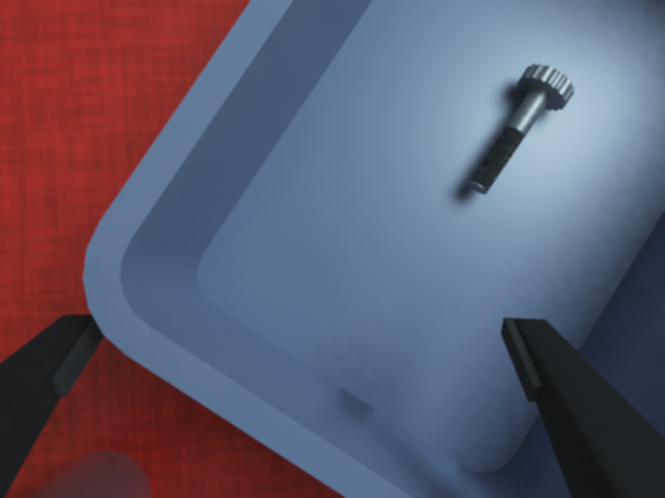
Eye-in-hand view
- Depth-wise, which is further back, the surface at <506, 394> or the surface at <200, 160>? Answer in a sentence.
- The surface at <506, 394> is further.
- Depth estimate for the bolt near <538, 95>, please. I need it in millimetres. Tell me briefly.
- Estimated at 198mm.
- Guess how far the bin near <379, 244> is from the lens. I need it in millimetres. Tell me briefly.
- Close to 207mm.
